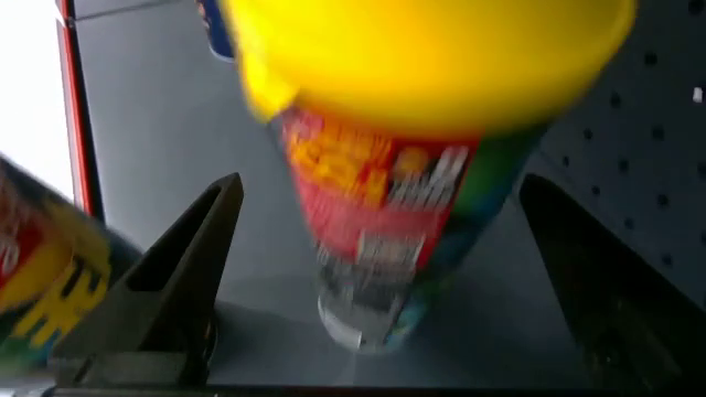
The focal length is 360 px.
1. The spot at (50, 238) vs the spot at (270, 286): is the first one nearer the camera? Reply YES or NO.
YES
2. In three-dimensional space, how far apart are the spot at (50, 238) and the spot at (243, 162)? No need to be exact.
19 cm
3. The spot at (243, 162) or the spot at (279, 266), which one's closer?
The spot at (279, 266)
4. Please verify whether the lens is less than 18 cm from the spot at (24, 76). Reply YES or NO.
NO
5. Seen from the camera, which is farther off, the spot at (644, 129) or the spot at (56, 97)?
The spot at (56, 97)
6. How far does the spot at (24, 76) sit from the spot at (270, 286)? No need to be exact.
34 cm
